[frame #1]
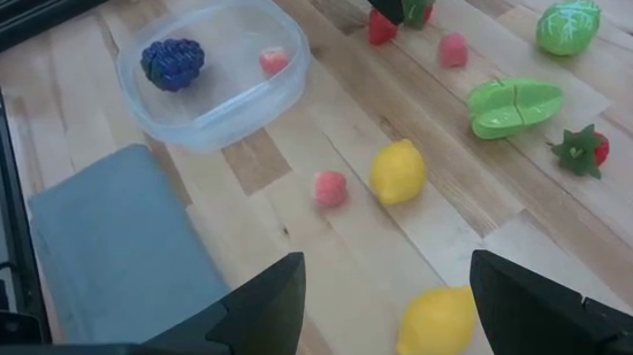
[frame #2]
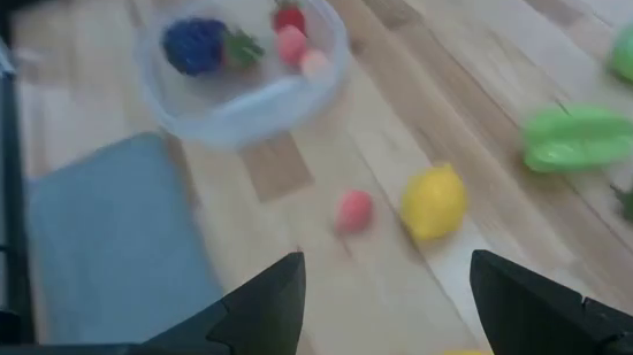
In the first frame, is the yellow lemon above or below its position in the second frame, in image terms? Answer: below
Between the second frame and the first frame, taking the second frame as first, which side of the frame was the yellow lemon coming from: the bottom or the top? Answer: the top
